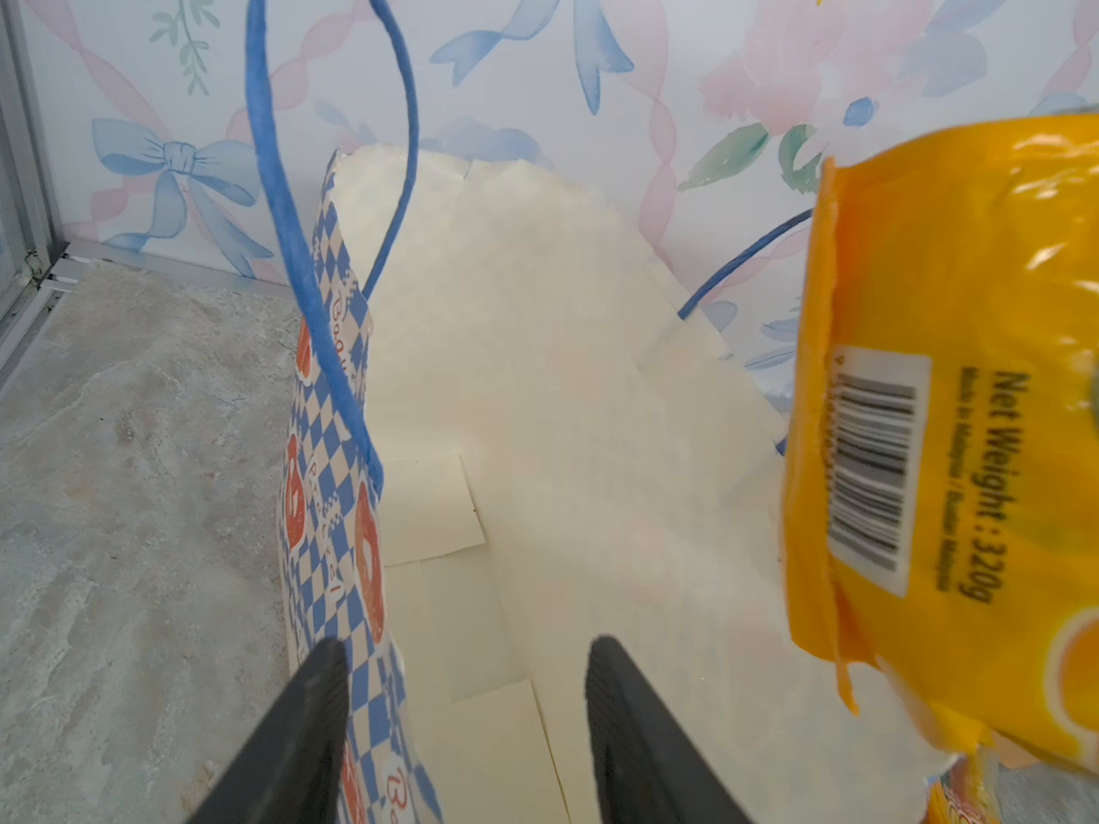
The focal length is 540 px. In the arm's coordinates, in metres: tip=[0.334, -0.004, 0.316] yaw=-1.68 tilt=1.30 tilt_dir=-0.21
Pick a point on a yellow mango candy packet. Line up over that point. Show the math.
Yellow mango candy packet: pixel (1024, 443)
Where the gripper would land: (408, 729)
Offset right in the picture ~ 0.072 m
Offset up in the picture ~ 0.018 m
Picture right, in the arm's axes = (cos(yaw), sin(yaw)) = (cos(-1.68), sin(-1.68)) = (-0.109, -0.994)
Picture up, in the arm's axes = (-sin(yaw), cos(yaw)) = (0.994, -0.109)
Move = offset right * picture right + offset up * picture up = 0.072 * (-0.109, -0.994) + 0.018 * (0.994, -0.109) = (0.010, -0.074) m
New position = tip + move = (0.334, -0.004) + (0.010, -0.074) = (0.344, -0.078) m
Distance to move = sqrt(0.010**2 + (-0.074)**2) = 0.075 m
Already lined up (within 0.02 m)? 0.075 >= 0.02, so no
